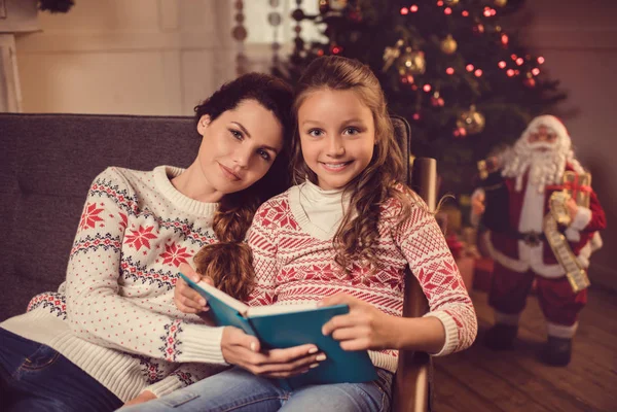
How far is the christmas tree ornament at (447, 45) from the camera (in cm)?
268.2
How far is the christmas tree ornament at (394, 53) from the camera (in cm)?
264.1
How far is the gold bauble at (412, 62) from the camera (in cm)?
260.0
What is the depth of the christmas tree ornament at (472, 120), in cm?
277.3
